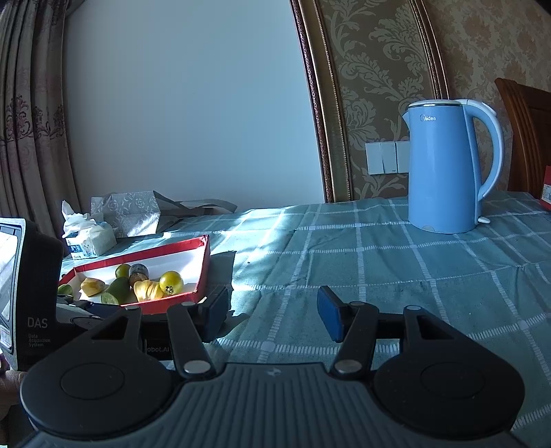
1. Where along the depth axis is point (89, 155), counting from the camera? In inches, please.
39.6 in
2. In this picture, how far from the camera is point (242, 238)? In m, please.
0.521 m
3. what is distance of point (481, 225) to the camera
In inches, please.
14.6 in
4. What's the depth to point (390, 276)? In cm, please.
30.3 cm
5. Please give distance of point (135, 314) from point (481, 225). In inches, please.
21.0 in
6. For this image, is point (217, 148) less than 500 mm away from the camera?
no
